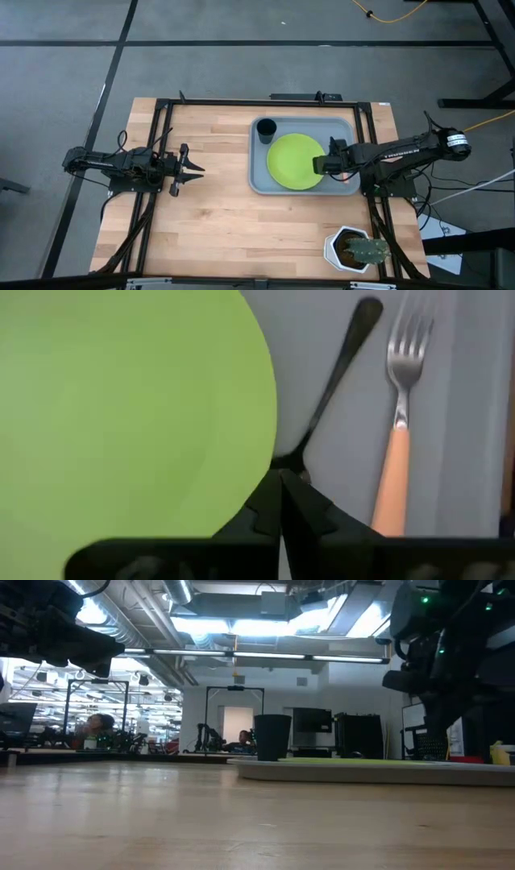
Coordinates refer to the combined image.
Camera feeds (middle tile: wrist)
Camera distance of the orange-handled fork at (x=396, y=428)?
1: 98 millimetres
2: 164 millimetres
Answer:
2
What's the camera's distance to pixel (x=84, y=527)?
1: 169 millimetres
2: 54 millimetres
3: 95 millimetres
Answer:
1
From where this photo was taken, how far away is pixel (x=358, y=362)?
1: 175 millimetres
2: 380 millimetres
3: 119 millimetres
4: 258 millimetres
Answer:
1
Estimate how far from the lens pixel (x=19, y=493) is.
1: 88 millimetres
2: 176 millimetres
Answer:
2
